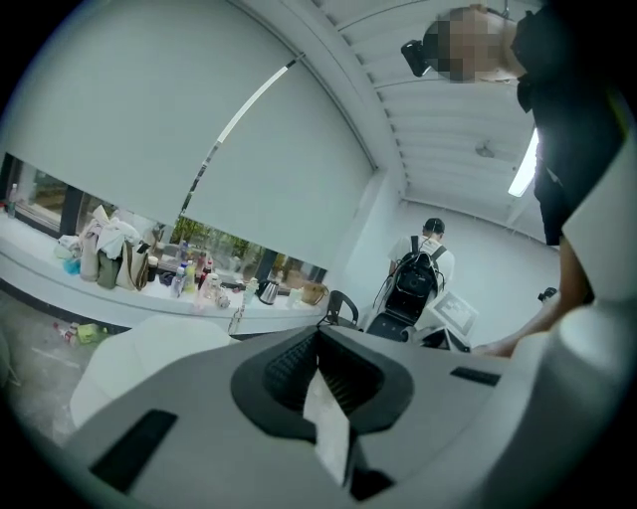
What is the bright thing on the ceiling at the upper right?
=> It is a long, lit ceiling light.
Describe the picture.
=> A fisheye view over a dark gripper shows a white room with lowered window blinds, a cluttered windowsill, a person standing with their back turned, and another person close by on the right.
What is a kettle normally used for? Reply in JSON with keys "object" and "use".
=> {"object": "kettle", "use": "boiling water"}
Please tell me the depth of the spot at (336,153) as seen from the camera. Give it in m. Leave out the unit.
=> 1.52
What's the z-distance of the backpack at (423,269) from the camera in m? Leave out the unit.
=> 0.89
